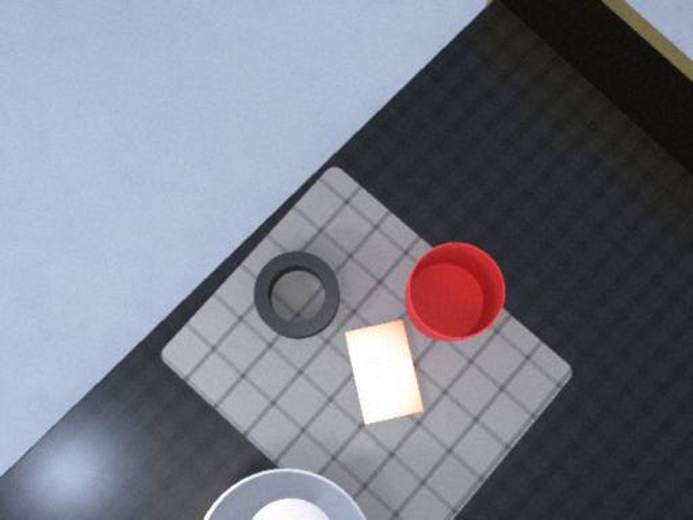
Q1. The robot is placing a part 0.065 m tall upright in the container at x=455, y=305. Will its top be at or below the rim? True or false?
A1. true

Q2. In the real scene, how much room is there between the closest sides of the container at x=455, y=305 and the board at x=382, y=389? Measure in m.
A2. about 0.009 m

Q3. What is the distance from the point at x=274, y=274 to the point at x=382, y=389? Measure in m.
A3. about 0.215 m

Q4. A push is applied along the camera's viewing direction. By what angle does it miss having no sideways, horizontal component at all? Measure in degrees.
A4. about 9 degrees

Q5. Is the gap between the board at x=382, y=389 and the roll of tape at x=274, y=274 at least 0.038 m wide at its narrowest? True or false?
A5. false

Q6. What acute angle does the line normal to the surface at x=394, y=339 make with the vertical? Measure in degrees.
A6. about 0 degrees

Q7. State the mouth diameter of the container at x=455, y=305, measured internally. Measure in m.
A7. about 0.116 m

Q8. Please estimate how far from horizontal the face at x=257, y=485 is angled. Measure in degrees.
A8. about 69 degrees

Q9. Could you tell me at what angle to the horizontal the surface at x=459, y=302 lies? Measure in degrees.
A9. about 0 degrees

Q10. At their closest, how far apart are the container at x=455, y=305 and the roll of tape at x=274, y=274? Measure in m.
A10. about 0.088 m

